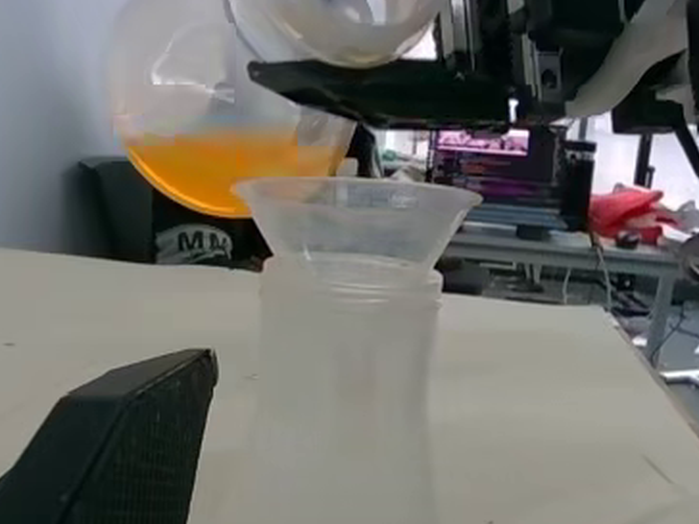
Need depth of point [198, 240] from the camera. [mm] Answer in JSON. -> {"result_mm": 1012}
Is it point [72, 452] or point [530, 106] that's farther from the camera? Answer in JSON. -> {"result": "point [530, 106]"}
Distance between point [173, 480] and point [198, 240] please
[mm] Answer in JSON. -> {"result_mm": 944}
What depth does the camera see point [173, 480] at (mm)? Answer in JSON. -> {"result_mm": 85}
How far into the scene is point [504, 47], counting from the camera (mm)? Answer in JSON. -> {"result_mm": 226}
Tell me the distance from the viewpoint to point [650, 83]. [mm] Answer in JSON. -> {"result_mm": 253}
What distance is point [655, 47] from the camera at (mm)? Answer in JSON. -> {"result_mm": 229}
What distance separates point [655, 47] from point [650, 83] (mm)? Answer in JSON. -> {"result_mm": 25}
